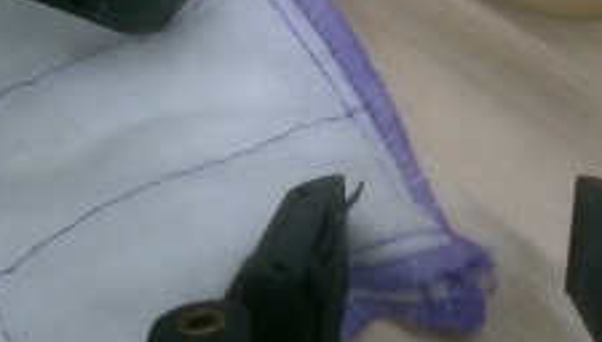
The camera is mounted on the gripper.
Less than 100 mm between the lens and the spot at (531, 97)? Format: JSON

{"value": false}

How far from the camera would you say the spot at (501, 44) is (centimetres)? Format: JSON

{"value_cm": 13.8}

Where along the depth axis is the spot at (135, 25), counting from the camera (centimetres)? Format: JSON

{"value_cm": 14.3}

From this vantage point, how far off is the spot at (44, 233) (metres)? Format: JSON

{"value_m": 0.140}

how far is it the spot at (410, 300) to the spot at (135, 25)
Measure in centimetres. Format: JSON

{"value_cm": 8.9}

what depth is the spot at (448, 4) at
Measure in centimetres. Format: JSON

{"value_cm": 14.4}

